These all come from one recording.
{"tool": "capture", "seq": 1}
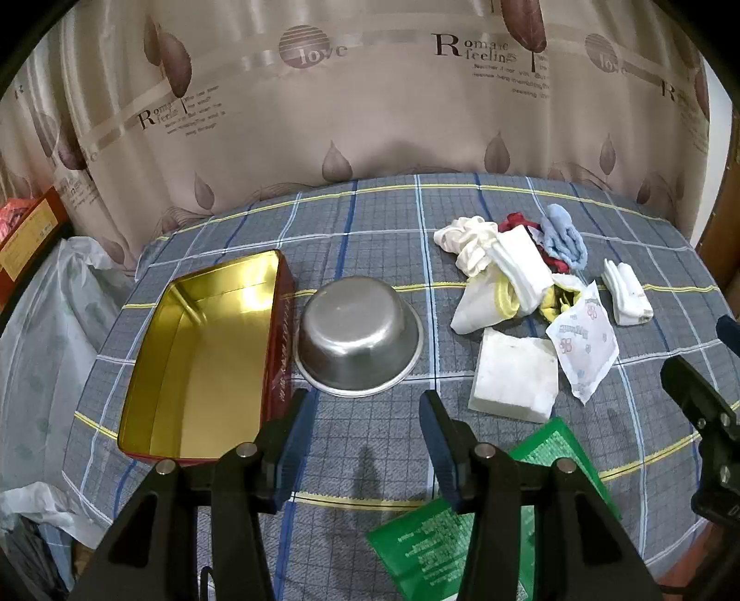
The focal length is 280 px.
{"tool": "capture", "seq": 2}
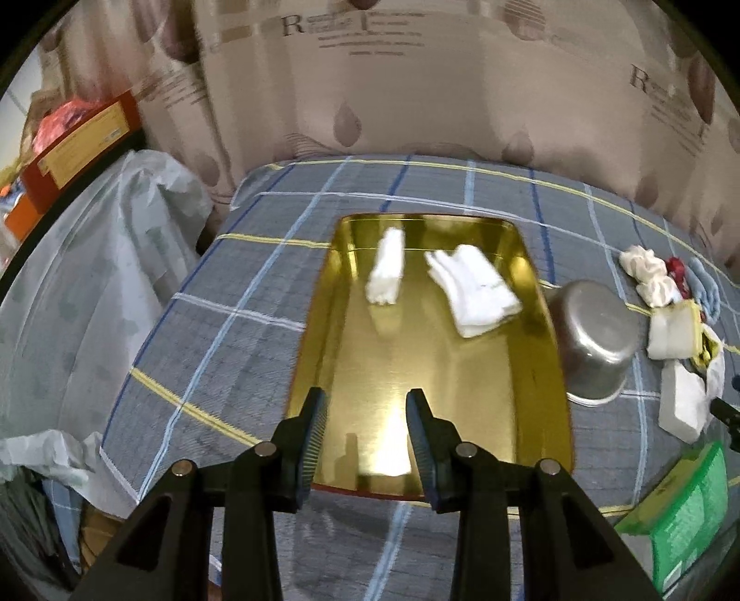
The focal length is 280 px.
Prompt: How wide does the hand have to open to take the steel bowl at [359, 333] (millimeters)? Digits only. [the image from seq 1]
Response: 115

